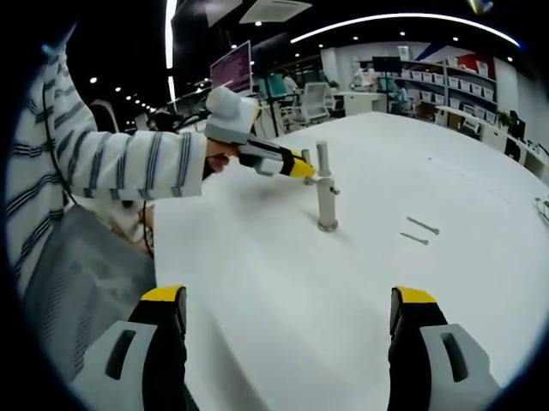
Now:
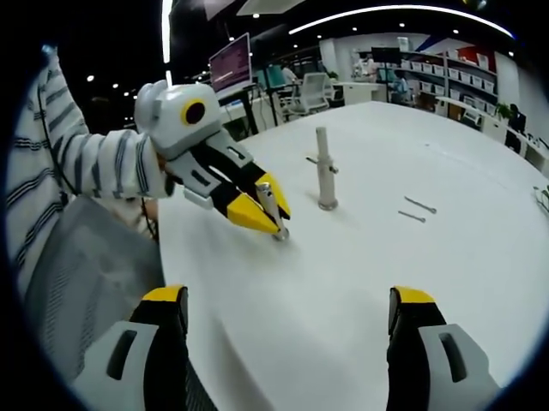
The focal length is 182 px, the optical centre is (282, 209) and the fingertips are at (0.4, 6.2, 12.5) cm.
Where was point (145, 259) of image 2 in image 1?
[138, 273]
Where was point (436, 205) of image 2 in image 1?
[439, 224]
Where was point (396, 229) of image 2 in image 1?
[398, 252]
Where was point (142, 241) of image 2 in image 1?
[135, 253]
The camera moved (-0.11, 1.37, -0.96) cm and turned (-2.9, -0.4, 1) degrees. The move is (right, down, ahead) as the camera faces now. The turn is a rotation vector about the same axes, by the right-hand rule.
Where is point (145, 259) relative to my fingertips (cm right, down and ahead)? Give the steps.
In image 1: (138, 273)
Lens distortion: too large to triangulate
Depth ≈ 21.6 cm
Right of the camera ≈ -21.3 cm
Down from the camera ≈ 7.8 cm
Offset = (right, down, depth) − fingertips = (-21.3, 7.8, 21.6) − (0.4, 6.2, 12.5) = (-21.7, 1.6, 9.1) cm
If I closed now, would that point be between the fingertips? no
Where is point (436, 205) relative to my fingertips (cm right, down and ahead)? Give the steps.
In image 1: (439, 224)
Lens distortion: too large to triangulate
Depth ≈ 19.2 cm
Right of the camera ≈ 22.0 cm
Down from the camera ≈ -0.7 cm
Offset = (right, down, depth) − fingertips = (22.0, -0.7, 19.2) − (0.4, 6.2, 12.5) = (21.6, -6.9, 6.7) cm
If I closed now, would that point be between the fingertips? no
